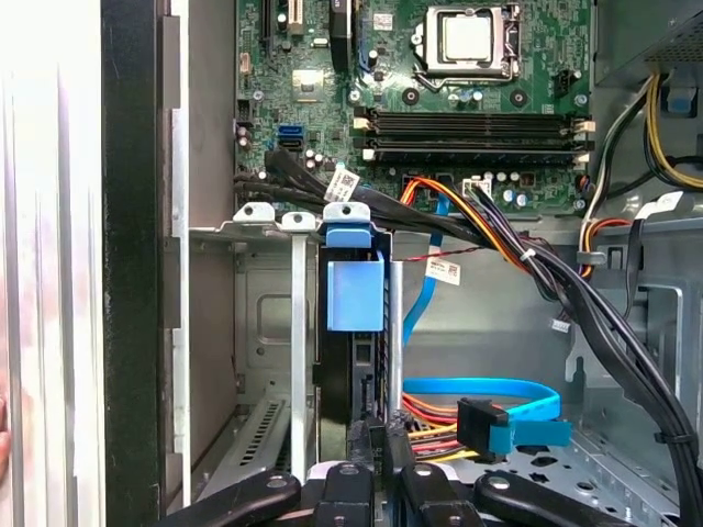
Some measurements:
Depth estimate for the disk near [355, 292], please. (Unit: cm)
16.2 cm
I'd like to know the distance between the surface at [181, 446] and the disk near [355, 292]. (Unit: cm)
8.2 cm
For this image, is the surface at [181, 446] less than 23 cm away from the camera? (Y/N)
Y
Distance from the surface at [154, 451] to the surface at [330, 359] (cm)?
6.8 cm
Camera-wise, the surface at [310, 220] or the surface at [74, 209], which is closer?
the surface at [310, 220]
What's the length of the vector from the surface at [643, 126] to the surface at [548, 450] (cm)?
23.1 cm
